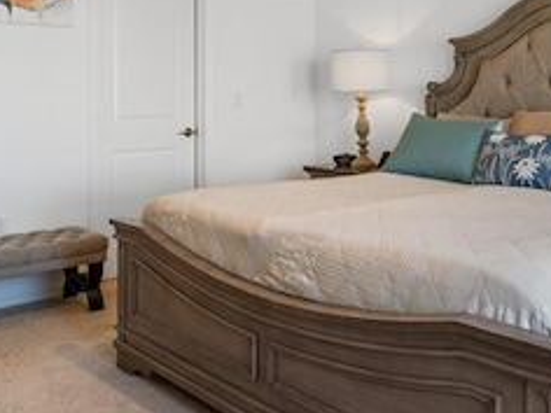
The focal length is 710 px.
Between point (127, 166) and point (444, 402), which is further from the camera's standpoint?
point (127, 166)

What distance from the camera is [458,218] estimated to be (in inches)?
93.8

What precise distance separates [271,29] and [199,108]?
2.70 feet

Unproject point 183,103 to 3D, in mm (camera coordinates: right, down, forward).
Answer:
(-616, -711, 4824)

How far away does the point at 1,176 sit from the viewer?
4.09 m

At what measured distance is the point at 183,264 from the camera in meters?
2.69

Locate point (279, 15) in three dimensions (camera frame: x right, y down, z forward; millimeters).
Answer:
(30, -1421, 5119)

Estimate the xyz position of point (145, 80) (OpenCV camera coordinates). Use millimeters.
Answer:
(-837, -837, 4637)

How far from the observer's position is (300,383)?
226cm

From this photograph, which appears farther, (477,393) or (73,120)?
(73,120)

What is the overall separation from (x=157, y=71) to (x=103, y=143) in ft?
1.96

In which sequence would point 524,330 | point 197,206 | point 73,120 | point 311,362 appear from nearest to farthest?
point 524,330 < point 311,362 < point 197,206 < point 73,120

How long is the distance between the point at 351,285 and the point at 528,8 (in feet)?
8.06

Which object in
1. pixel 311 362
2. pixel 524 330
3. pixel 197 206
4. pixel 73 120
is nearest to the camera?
pixel 524 330

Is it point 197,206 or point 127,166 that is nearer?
point 197,206

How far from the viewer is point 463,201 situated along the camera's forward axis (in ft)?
9.01

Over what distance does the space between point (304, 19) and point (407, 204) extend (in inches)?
116

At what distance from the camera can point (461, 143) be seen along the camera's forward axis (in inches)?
140

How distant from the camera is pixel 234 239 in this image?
2.49 m

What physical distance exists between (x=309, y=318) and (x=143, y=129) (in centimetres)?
281

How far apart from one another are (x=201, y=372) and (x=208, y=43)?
2723 millimetres

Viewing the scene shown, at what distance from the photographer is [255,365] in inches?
95.1

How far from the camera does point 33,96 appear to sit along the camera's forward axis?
413cm
